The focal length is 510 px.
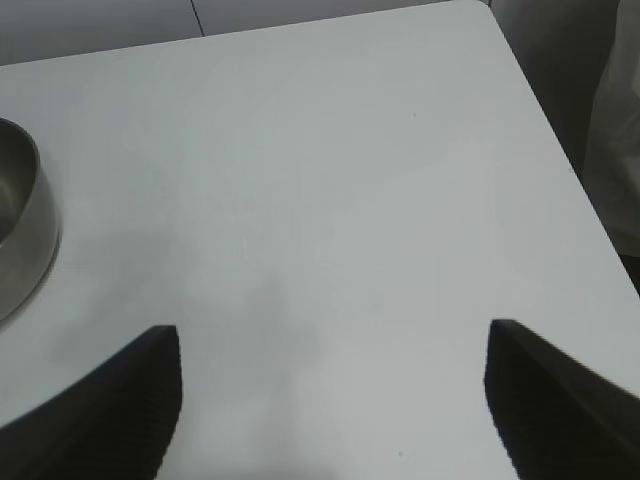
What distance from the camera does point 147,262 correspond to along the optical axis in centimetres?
38.8

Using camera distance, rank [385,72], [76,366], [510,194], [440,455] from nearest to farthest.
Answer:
[440,455]
[76,366]
[510,194]
[385,72]

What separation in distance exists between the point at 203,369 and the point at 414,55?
1.234 feet

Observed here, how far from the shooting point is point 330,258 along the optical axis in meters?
0.377

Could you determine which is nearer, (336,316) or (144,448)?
(144,448)

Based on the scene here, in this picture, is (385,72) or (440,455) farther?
(385,72)

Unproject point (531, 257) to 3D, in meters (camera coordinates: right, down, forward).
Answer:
(0.147, 0.020, 0.364)

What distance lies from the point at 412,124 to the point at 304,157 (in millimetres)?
103

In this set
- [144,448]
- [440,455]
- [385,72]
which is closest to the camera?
[144,448]

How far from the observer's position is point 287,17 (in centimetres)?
59.0

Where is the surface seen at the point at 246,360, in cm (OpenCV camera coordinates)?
(-4.9, 8.5, 33.0)

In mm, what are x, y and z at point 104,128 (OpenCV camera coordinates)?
(-210, -96, 496)

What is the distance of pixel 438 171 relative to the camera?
42.4 cm

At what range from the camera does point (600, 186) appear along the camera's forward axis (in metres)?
0.529

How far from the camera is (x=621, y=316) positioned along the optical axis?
0.330 m

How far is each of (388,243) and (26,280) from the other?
0.256 meters

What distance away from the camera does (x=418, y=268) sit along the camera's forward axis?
1.198ft

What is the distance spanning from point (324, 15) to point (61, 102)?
0.299 metres

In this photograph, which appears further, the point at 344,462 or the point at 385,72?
the point at 385,72

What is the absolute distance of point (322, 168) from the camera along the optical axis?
438 mm

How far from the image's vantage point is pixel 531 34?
0.635 meters

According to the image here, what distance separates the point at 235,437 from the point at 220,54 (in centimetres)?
41.3

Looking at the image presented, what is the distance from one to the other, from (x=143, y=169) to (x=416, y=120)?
248 mm
